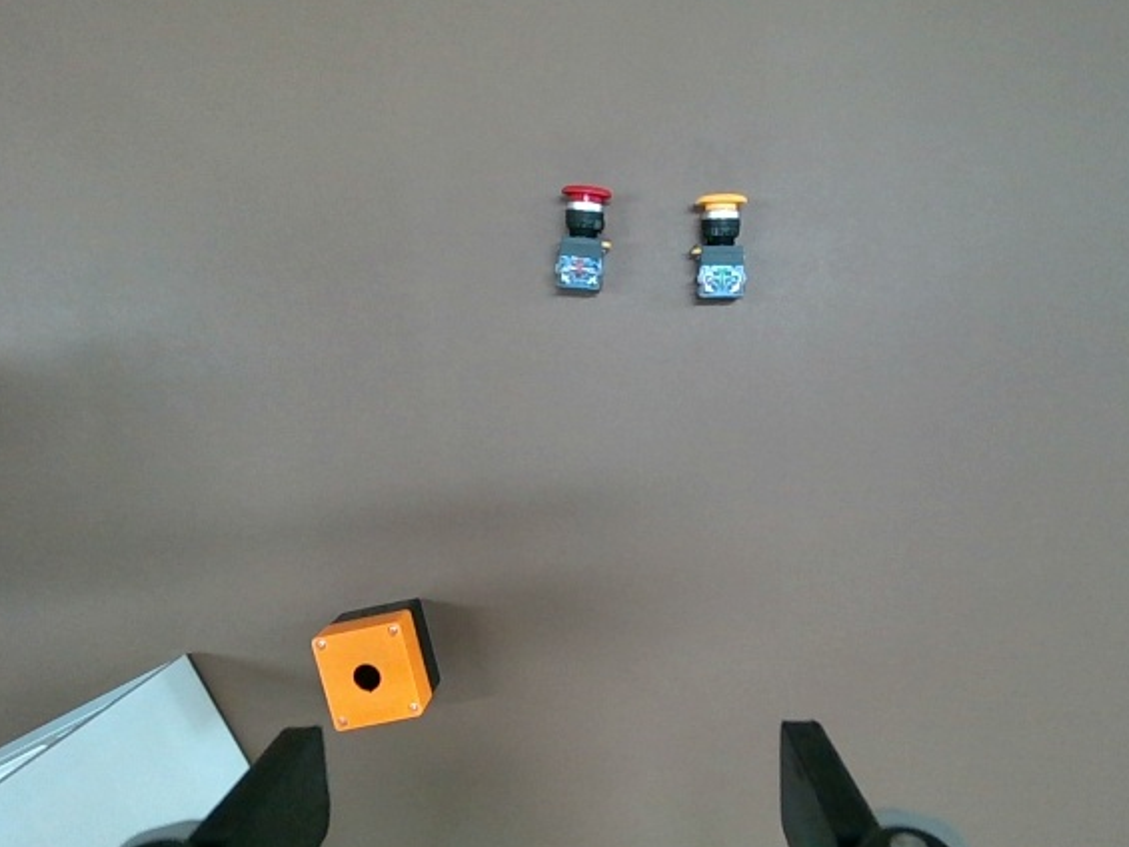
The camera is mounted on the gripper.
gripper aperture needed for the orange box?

3.4 inches.

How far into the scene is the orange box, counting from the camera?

23.4 inches.

